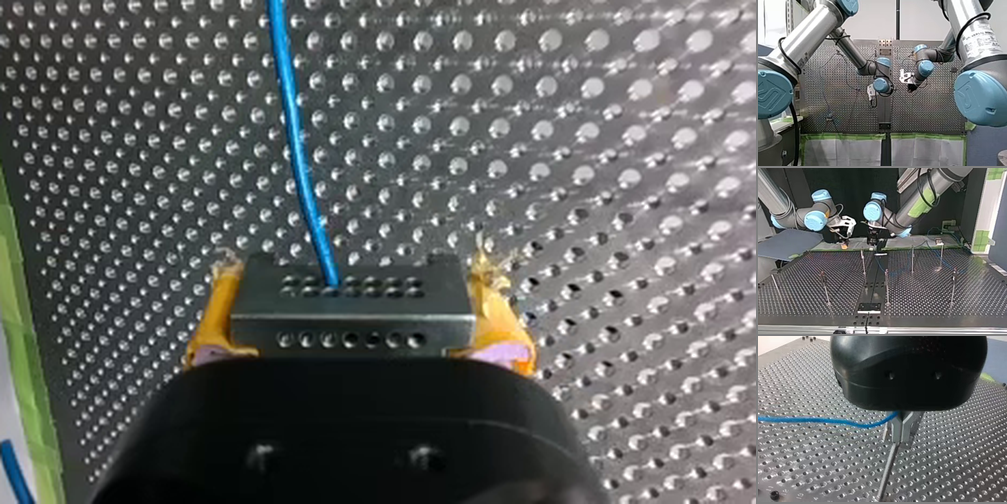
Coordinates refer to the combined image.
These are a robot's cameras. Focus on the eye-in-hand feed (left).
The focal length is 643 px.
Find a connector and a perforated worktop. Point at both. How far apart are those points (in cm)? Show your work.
Connector: at (348, 330), depth ≈ 11.4 cm
Perforated worktop: at (593, 149), depth ≈ 29.4 cm
Offset across the image ≈ 12.7 cm
Depth offset = 29.4 − 11.4 = 18.0 cm
Distance = √(offset across the image² + depth offset²) = √(12.7² + 18.0²) = 22.0 cm
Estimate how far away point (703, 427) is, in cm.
31.7
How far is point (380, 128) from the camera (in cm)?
33.4
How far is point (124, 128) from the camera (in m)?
0.409
